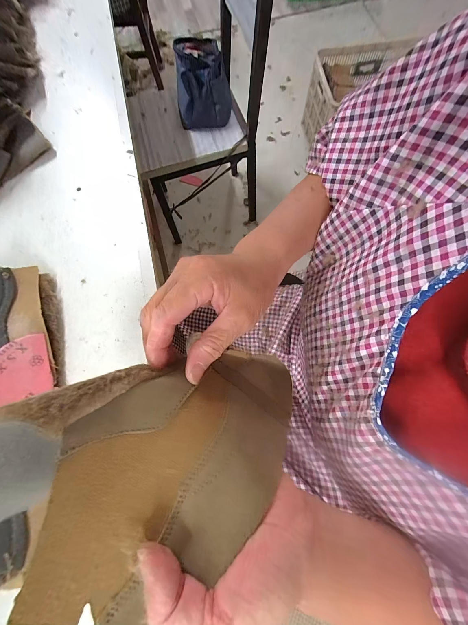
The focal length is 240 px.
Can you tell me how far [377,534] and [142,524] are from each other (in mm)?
178

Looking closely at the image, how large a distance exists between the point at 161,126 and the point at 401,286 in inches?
38.90

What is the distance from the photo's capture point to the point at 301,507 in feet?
0.536

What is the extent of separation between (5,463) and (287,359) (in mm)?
378

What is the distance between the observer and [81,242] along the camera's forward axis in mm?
380

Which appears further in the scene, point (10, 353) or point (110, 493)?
point (10, 353)

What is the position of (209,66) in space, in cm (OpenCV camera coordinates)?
(-7.6, -75.6, 75.2)

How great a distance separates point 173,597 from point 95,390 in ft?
0.354

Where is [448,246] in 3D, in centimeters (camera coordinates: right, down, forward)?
(14.0, -4.3, 16.0)

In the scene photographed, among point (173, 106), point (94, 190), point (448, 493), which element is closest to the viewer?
point (448, 493)

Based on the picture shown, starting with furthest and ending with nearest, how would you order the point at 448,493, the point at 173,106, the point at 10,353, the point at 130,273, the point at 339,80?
the point at 339,80 → the point at 173,106 → the point at 130,273 → the point at 10,353 → the point at 448,493

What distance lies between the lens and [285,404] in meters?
0.232

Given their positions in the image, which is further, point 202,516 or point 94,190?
point 94,190

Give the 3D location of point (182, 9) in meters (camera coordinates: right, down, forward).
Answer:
(-0.366, -2.151, 1.739)

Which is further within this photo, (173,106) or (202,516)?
(173,106)

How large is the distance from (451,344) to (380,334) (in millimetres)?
51

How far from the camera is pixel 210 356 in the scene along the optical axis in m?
0.179

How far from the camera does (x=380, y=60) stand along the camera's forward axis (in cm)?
118.8

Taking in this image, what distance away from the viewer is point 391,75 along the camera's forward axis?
20.6 cm

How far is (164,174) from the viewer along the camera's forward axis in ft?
2.711

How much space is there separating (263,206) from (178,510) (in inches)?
46.13

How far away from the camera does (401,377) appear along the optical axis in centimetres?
20.4

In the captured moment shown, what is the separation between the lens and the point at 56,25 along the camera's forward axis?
553mm
